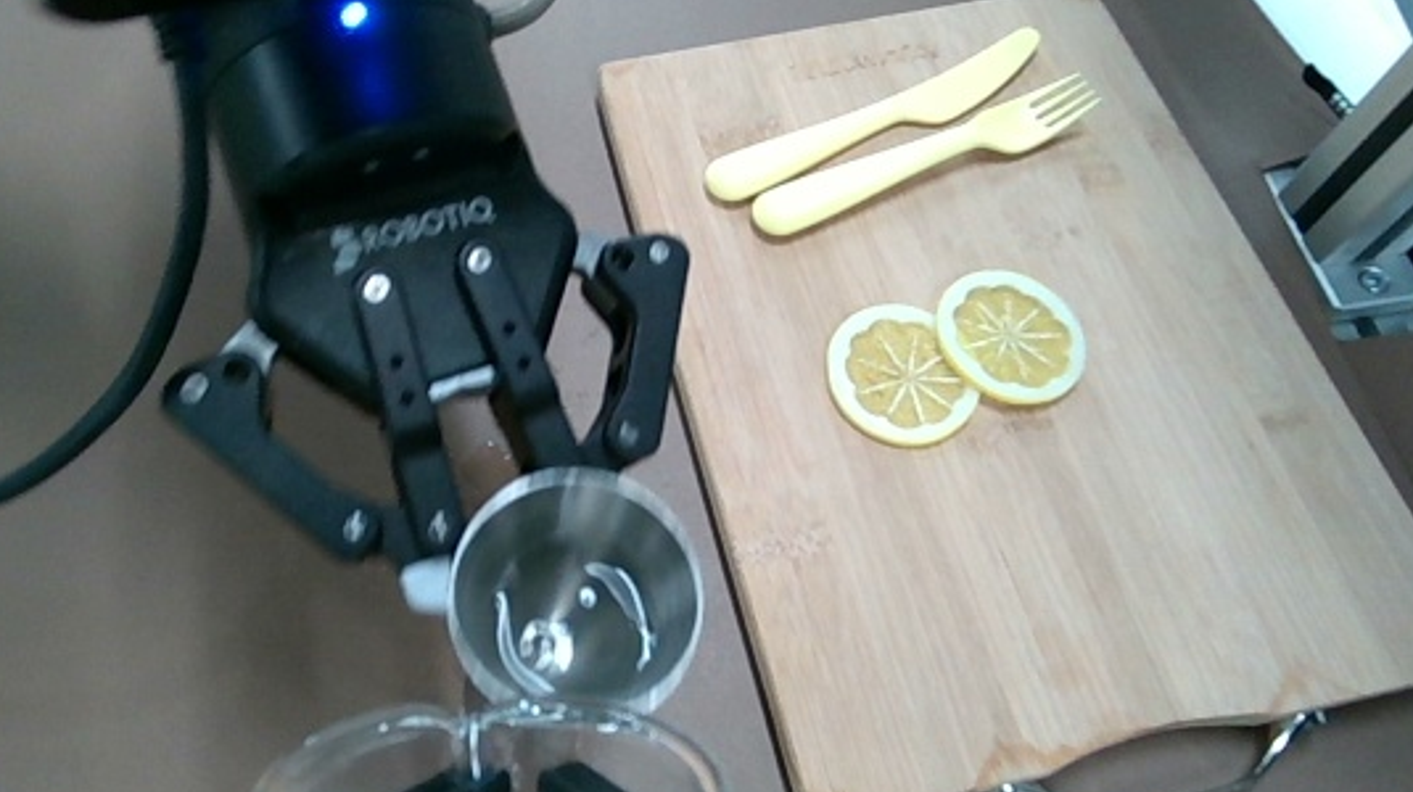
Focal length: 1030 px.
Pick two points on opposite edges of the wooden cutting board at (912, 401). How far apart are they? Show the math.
Physical span ≈ 23.7 cm
Edge pixels: (701, 461), (1278, 300)
Span in pixels = sqrt((1278 - 701)^2 + (461 - 300)^2) = 599 px
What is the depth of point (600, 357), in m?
0.412
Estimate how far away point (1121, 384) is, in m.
0.381
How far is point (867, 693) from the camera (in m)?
0.334
